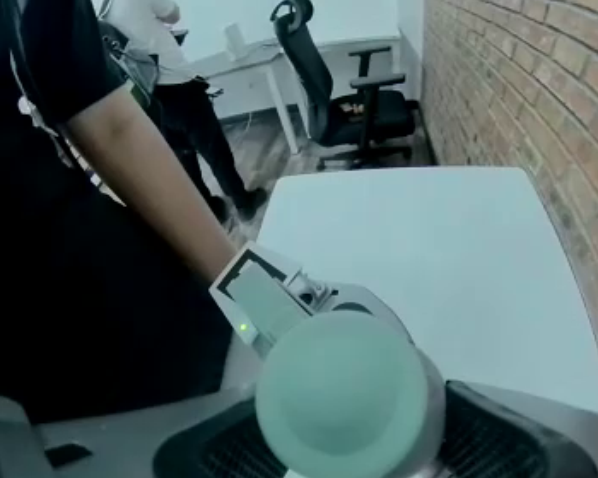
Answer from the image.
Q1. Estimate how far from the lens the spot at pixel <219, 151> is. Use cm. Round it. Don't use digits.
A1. one hundred forty-eight centimetres

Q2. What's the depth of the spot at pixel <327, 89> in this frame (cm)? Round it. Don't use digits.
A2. one hundred twenty-eight centimetres

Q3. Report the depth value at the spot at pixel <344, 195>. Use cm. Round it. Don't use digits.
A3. fifty-four centimetres

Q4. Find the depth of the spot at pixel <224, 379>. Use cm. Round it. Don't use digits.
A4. thirty-eight centimetres

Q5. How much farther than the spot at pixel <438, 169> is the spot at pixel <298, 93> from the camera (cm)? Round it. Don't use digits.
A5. one hundred thirty-eight centimetres

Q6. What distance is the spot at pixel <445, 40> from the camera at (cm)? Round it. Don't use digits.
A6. ninety-nine centimetres

